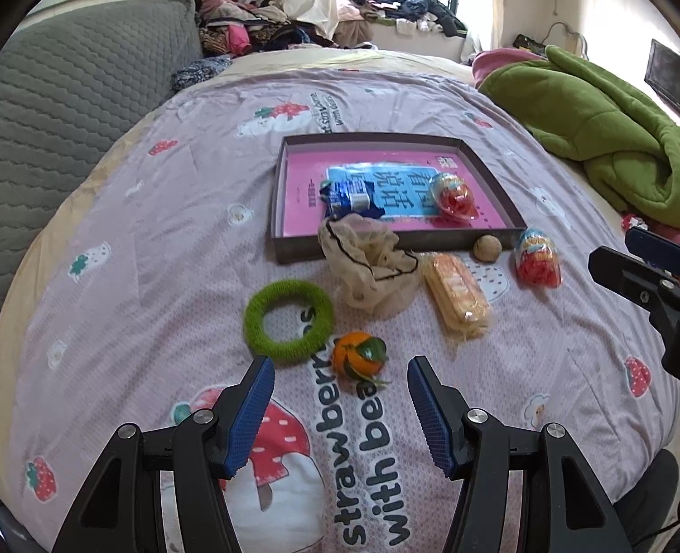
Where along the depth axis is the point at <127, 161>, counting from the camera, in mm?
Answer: 426
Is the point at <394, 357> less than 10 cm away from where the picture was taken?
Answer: nope
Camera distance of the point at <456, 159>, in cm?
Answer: 41.3
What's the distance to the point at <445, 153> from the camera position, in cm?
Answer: 42.0
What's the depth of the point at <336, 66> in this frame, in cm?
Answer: 85.7
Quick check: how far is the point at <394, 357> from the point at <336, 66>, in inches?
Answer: 42.8
